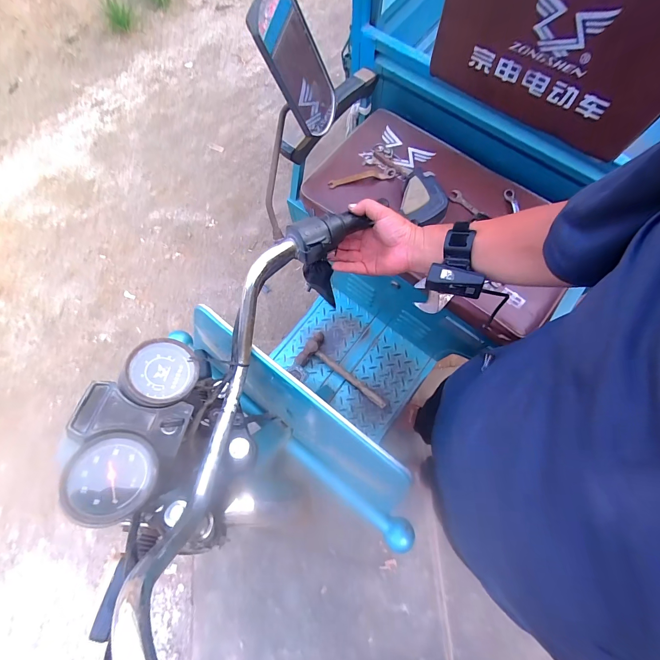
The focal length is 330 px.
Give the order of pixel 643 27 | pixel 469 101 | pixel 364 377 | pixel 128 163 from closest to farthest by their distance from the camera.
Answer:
1. pixel 643 27
2. pixel 469 101
3. pixel 364 377
4. pixel 128 163

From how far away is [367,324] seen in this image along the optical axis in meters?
1.08

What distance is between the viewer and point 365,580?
3.601 ft

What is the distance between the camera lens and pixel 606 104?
0.52 m

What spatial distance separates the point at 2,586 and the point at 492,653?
5.180 ft

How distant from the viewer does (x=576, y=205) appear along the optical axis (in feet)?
0.98

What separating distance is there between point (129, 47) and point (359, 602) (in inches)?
108.08

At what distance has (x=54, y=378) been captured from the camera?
130.7 centimetres

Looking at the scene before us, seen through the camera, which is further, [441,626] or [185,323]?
[185,323]

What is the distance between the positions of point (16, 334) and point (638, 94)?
1968 mm

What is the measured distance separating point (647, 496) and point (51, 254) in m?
1.91

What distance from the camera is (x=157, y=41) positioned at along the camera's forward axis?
1.82 m

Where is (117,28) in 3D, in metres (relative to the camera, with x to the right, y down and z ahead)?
(-1.109, -1.586, 1.683)

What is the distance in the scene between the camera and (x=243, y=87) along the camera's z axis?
174.0cm

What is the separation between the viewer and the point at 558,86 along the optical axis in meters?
0.54

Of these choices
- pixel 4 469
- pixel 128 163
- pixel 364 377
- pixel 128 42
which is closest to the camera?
pixel 364 377

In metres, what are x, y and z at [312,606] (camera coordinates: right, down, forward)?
(-0.054, 0.889, 1.106)

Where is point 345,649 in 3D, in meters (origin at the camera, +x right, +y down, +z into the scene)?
(0.053, 0.993, 1.074)

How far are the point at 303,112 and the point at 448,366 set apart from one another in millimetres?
952

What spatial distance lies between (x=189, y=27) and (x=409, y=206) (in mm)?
2093

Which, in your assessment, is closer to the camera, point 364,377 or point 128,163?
point 364,377

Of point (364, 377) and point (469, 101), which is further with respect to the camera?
point (364, 377)

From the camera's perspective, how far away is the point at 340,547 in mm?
1113
